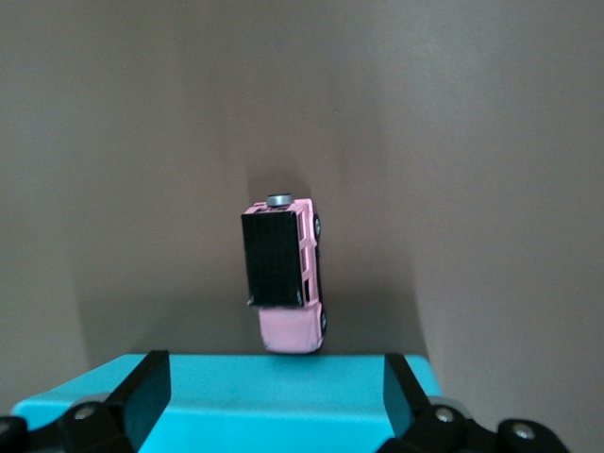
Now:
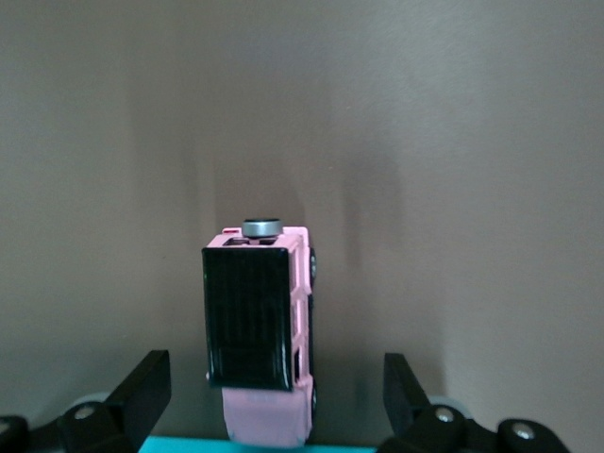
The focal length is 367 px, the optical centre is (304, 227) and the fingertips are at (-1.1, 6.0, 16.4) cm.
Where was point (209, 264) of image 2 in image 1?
[245, 225]
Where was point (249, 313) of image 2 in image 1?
[274, 254]
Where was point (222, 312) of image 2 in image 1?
[256, 256]
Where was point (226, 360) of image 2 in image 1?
[259, 287]
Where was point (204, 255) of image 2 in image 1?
[242, 219]
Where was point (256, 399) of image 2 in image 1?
[281, 317]
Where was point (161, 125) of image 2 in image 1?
[208, 128]
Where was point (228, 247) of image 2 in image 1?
[257, 213]
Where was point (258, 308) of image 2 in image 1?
[279, 252]
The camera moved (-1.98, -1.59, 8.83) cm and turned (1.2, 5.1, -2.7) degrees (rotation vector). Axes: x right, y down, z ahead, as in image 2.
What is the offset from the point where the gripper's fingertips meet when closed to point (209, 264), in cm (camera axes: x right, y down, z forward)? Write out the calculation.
Same point in image 1: (245, 225)
Lens distortion: small
Without the rotation = (245, 225) rotated by (-1.2, -5.1, 2.7) degrees = (211, 229)
Disparity in y = 229 - 264 = -35 px
Pixels from centre = 229 - 227 = 2 px
Depth = (focal length * move down - pixels from centre * move ahead) / disparity = (367 * (-1.59) - 2 * 8.83) / (-35) = (-583.53 - 17.66) / (-35) = -601.19 / (-35) = 17.2 cm
Right of the camera = (x - centre x) * depth / focal length = (209 - 304) * 17.2 / 367 = -4.5 cm
Down from the camera = (y - centre y) * depth / focal length = (264 - 227) * 17.2 / 367 = 1.7 cm
Offset = (right, down, depth) - fingertips = (-4.5, 1.7, 17.2) - (-1.1, 6.0, 16.4) = (-3.4, -4.3, 0.8) cm
Is that point where the fingertips would close? no
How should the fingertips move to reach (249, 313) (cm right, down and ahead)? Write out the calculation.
Same point in image 1: (274, 254)
Lens distortion: small
Without the rotation = (274, 254) rotated by (-1.2, -5.1, 2.7) degrees = (239, 260)
Disparity in y = 260 - 313 = -53 px
Pixels from centre = 260 - 227 = 33 px
Depth = (focal length * move down - pixels from centre * move ahead) / disparity = (367 * (-1.59) - 33 * 8.83) / (-53) = (-583.53 - 291.39) / (-53) = -874.92 / (-53) = 16.5 cm
Right of the camera = (x - centre x) * depth / focal length = (249 - 304) * 16.5 / 367 = -2.5 cm
Down from the camera = (y - centre y) * depth / focal length = (313 - 227) * 16.5 / 367 = 3.9 cm
Offset = (right, down, depth) - fingertips = (-2.5, 3.9, 16.5) - (-1.1, 6.0, 16.4) = (-1.4, -2.1, 0.1) cm
Is that point where the fingertips would close? no
